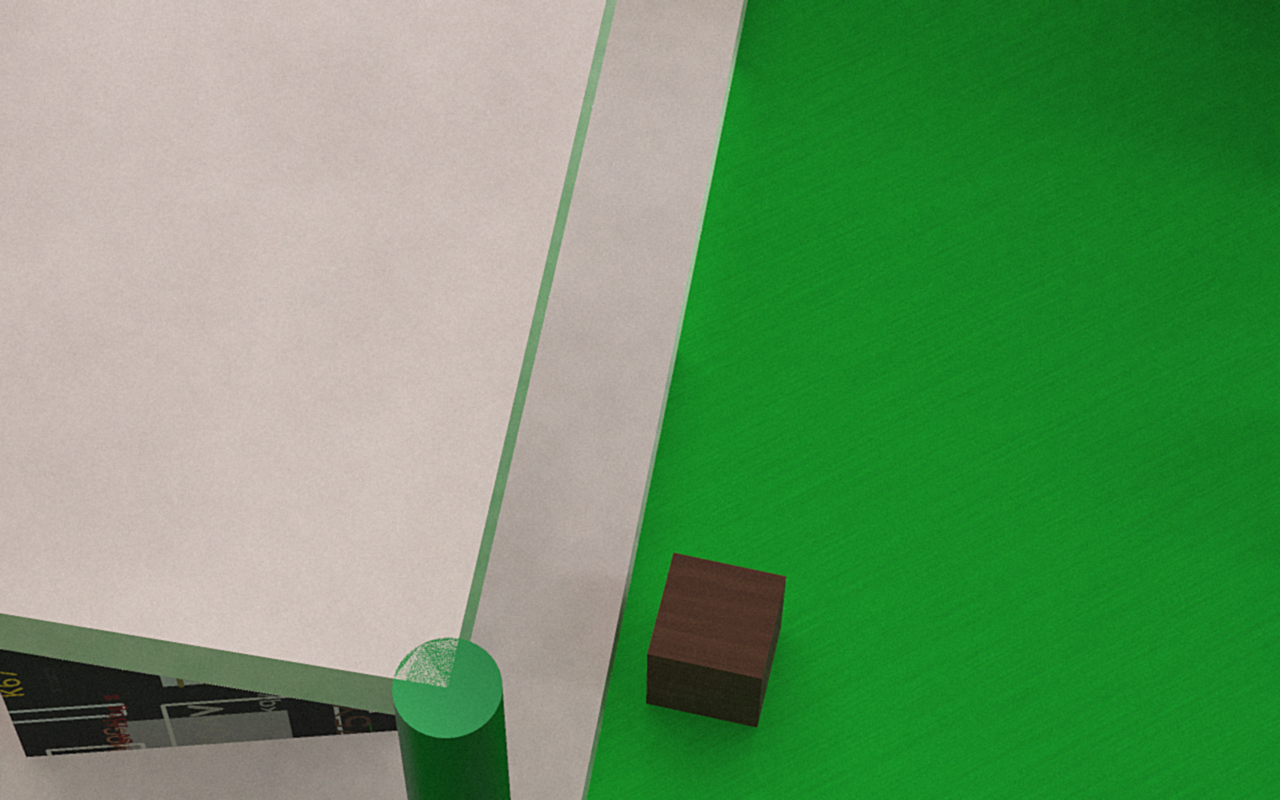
**Question:** How do the surface at (221,258) and the block at (715,639) compare, which is closer to the camera? Reply in plain English.
**Answer:** It's the surface at (221,258).

**Question:** Compute the depth of the surface at (220,239) in camera coordinates. A rough figure will do. Reply in plain English.
**Answer:** Close to 50 cm.

**Question:** Estimate the true distance between the block at (715,639) and the surface at (588,425). A rough figure will do. Reply in plain English.
**Answer:** Around 8 cm.

**Question:** ok so the surface at (339,301) and the surface at (987,415), which one is further away from the camera in this shot
Reply in plain English.
**Answer:** The farther one is the surface at (987,415).

**Question:** What depth does the camera see the surface at (339,752) at? A rough figure will do. Reply in plain English.
**Answer:** 74 cm, roughly.

**Question:** need distance the surface at (220,239) to the surface at (145,339)
A rough figure will do. Reply in plain English.
**Answer:** Somewhere around 2 cm.

**Question:** If I'm looking through this camera, how far away is the surface at (588,425)? A rough figure will do. Reply in plain English.
**Answer:** About 78 cm.

